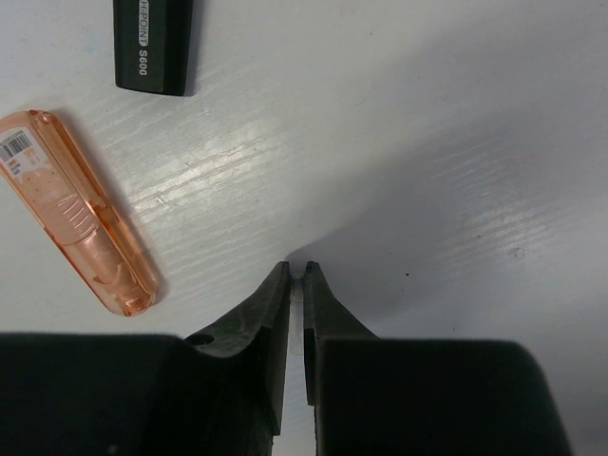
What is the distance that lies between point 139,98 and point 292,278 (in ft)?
0.286

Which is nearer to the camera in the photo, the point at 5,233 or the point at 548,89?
the point at 548,89

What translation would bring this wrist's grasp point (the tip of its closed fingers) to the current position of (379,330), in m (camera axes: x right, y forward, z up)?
(0.033, 0.004, -0.024)

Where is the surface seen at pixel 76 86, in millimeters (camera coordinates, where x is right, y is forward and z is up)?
(-87, 137, 51)

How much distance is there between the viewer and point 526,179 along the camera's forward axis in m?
0.136

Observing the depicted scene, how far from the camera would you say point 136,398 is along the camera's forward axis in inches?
1.20

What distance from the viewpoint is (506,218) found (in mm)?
140

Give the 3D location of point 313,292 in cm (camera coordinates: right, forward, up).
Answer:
(0.0, 10.8, -1.9)

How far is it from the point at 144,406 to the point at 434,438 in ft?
0.077

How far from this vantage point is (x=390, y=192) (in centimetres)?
14.0

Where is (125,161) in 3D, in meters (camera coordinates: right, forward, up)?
(-0.072, 0.142, 0.024)

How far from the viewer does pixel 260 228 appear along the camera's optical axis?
0.145 metres

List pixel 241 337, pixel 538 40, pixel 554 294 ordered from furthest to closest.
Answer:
pixel 554 294, pixel 538 40, pixel 241 337

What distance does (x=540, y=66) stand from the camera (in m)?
0.128

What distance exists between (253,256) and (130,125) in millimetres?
67

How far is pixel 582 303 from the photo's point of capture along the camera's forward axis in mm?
146

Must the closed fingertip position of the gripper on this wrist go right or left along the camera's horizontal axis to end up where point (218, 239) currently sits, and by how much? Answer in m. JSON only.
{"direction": "left", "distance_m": 0.031}

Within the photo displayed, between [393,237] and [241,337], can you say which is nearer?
[241,337]

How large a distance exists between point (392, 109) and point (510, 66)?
4.3 centimetres

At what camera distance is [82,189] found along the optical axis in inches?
5.32

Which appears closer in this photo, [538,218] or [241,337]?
[241,337]

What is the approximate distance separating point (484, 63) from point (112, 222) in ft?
0.485

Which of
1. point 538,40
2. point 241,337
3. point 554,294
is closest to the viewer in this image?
point 241,337

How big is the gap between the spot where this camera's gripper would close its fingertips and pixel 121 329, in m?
0.081

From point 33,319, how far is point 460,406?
187 mm

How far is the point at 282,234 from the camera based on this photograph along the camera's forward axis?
0.477 feet

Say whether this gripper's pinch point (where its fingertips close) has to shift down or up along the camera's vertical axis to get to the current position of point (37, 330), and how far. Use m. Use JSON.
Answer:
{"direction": "down", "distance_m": 0.027}
